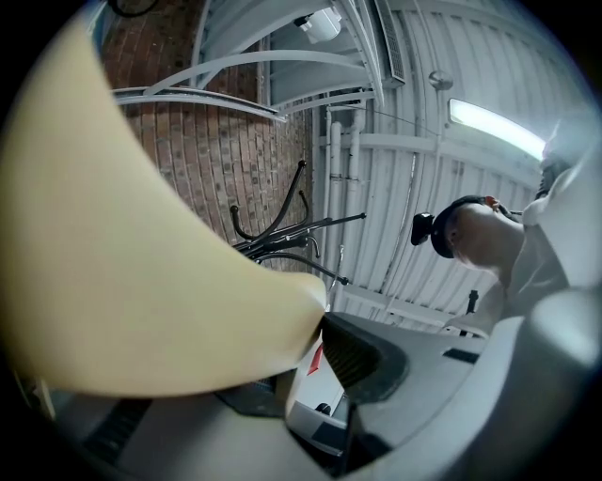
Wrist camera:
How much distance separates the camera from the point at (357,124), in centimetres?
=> Its depth is about 97 cm.
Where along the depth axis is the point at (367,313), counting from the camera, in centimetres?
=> Around 219 cm.
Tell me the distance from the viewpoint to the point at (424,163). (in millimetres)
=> 1054 mm, roughly.
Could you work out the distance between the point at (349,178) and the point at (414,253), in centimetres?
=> They're about 118 cm apart.
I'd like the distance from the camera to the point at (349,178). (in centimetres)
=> Depth: 118 cm.
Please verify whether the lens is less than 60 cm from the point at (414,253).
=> Nope.
